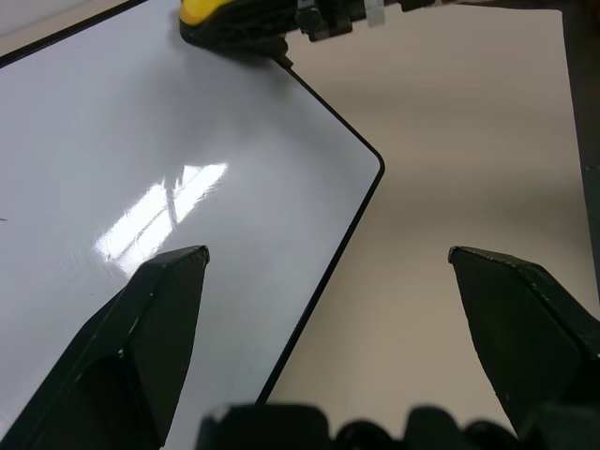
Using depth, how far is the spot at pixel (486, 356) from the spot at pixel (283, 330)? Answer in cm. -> 11.6 cm
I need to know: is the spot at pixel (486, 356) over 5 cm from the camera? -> yes
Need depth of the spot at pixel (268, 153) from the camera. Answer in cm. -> 23.0 cm
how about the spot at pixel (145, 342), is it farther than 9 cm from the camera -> no
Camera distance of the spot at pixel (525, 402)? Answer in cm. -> 7.1 cm
